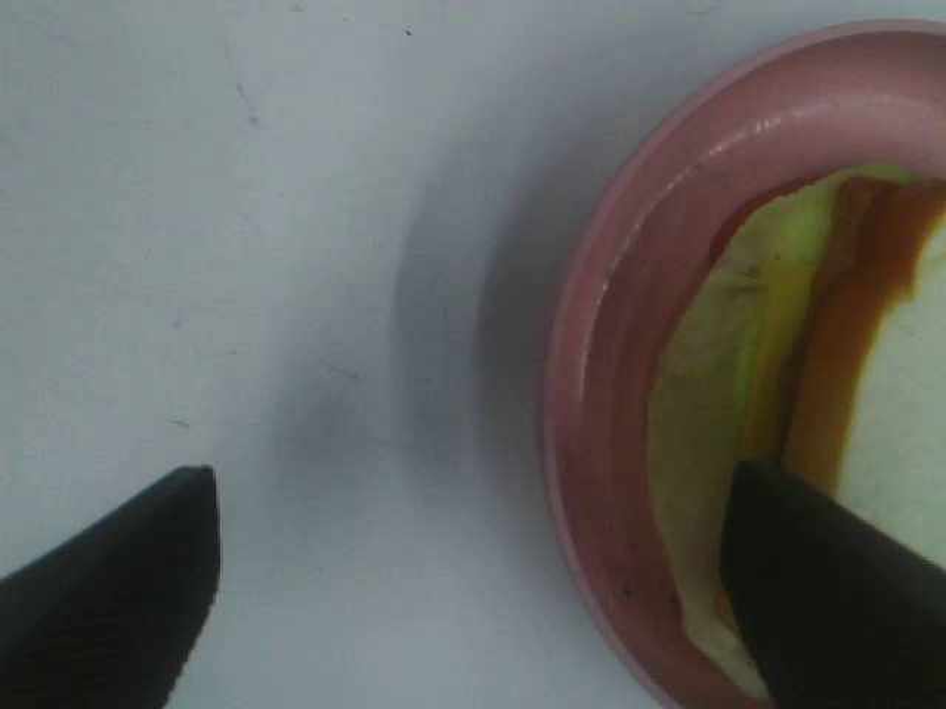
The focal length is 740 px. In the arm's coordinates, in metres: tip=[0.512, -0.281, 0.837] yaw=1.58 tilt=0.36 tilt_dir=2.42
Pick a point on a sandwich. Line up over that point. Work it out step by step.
Sandwich: at (829, 427)
Going straight down, the gripper lands at: (394, 412)
Error right in the image ≈ 0.094 m
Error up in the image ≈ 0.003 m
Image right, in the arm's axes = (cos(yaw), sin(yaw)) = (cos(1.58), sin(1.58)) = (-0.009, 1.000)
Image up, in the arm's axes = (-sin(yaw), cos(yaw)) = (-1.000, -0.009)
Move = error right × image right + error up × image up = 0.094 × (-0.009, 1.000) + 0.003 × (-1.000, -0.009) = (-0.004, 0.094) m
New position = tip + move = (0.512, -0.281) + (-0.004, 0.094) = (0.508, -0.187) m
Distance to move = √((-0.004)² + 0.094²) = 0.094 m
Lined up already (within 0.02 m)? 0.094 ≥ 0.02, so no
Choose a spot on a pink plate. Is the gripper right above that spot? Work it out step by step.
Pink plate: at (605, 399)
Going straight down, the gripper lands at: (394, 412)
Error right in the image ≈ 0.057 m
Error up in the image ≈ 0.003 m
Image right, in the arm's axes = (cos(yaw), sin(yaw)) = (cos(1.58), sin(1.58)) = (-0.009, 1.000)
Image up, in the arm's axes = (-sin(yaw), cos(yaw)) = (-1.000, -0.009)
Move = error right × image right + error up × image up = 0.057 × (-0.009, 1.000) + 0.003 × (-1.000, -0.009) = (-0.004, 0.057) m
New position = tip + move = (0.512, -0.281) + (-0.004, 0.057) = (0.508, -0.224) m
Distance to move = √((-0.004)² + 0.057²) = 0.057 m
Lined up (within 0.02 m)? 0.057 ≥ 0.02, so no
